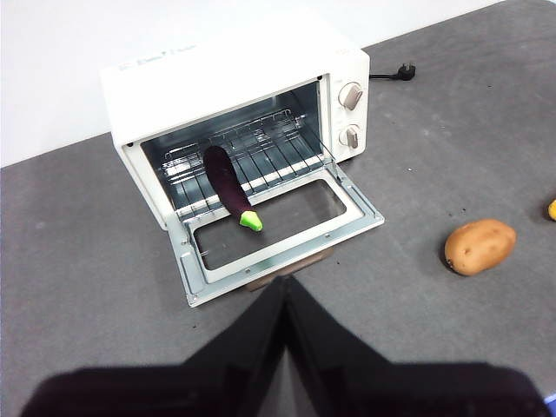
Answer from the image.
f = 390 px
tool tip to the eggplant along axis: 407 millimetres
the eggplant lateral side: Left
